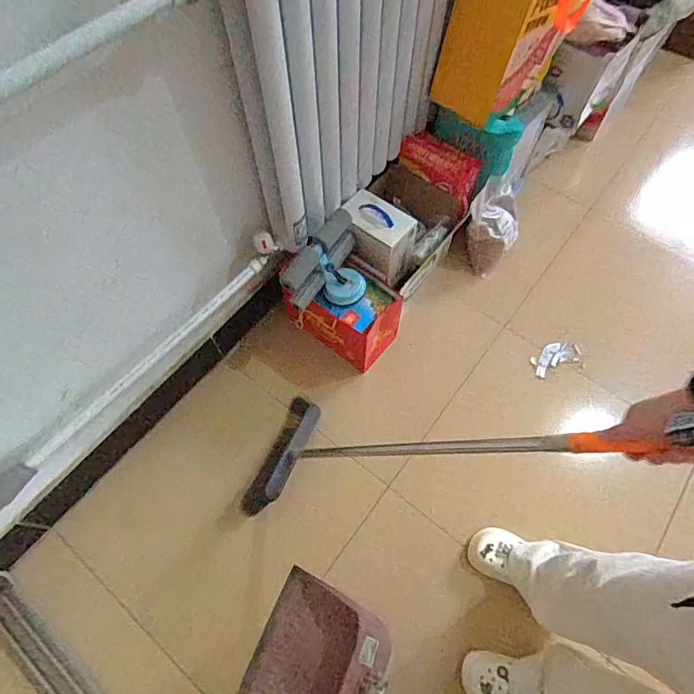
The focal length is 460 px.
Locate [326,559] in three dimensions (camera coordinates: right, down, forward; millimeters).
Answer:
(-49, 501, 1075)

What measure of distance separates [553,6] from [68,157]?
3.604 ft

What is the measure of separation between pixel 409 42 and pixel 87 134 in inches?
29.44

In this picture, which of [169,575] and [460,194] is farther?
[460,194]

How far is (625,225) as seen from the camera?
172.8 centimetres

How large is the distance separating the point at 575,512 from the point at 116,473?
118.3 cm

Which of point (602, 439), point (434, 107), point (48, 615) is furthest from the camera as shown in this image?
point (434, 107)

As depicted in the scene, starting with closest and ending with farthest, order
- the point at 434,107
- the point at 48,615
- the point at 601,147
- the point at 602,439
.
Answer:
the point at 602,439
the point at 48,615
the point at 434,107
the point at 601,147

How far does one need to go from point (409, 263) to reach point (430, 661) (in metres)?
0.977

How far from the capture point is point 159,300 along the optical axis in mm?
1017

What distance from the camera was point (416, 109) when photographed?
120.3 cm

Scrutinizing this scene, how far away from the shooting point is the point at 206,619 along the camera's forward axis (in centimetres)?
103.6

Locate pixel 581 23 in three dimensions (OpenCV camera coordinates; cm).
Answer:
(62.0, -85.5, 120.6)

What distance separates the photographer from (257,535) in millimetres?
1080

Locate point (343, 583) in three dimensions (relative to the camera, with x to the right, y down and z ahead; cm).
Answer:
(-0.9, 52.5, 101.3)

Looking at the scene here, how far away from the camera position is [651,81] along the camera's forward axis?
197.0cm

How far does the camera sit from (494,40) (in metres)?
1.082

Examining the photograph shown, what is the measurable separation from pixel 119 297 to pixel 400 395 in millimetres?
770

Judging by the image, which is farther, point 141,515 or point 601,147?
point 601,147

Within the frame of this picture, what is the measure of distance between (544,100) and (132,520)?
1.632 metres

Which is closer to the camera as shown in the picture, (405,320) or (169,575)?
(169,575)

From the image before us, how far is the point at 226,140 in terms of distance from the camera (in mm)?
872

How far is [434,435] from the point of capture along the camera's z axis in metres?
1.293
